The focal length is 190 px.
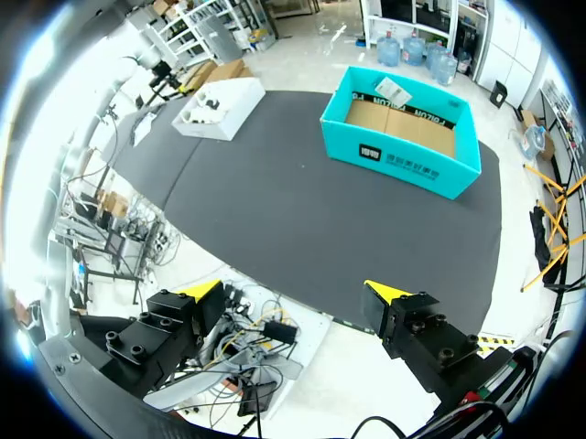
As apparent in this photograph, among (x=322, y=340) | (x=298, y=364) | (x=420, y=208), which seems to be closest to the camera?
(x=420, y=208)

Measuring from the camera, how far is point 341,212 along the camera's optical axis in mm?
494

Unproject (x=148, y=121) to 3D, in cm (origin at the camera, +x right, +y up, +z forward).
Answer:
(-114.1, 74.3, 106.4)

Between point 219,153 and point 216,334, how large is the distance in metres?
1.02

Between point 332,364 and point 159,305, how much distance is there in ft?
4.31

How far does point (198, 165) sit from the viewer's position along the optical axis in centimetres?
70.3

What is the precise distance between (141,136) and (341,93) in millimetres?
1438

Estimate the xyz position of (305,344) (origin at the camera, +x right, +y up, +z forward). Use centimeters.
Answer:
(6.6, -77.0, 97.7)

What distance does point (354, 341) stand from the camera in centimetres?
97.9

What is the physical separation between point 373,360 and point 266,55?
400.0 cm

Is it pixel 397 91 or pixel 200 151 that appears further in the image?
pixel 200 151

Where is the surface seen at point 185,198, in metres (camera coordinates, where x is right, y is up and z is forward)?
(-0.422, 0.069, 0.666)

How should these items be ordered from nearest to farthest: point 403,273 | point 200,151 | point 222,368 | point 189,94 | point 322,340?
point 403,273, point 200,151, point 222,368, point 322,340, point 189,94

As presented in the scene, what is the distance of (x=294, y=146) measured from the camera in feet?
1.97

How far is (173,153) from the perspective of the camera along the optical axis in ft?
2.61

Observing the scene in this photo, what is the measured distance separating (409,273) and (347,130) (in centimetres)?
37.4

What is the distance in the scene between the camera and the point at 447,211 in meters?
0.41

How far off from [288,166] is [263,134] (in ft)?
0.61

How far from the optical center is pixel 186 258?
1.50 m

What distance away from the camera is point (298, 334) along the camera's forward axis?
3.298 feet

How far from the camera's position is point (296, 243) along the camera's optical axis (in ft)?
1.65

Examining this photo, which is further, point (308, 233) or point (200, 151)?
point (200, 151)

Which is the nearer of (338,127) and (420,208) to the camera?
(338,127)
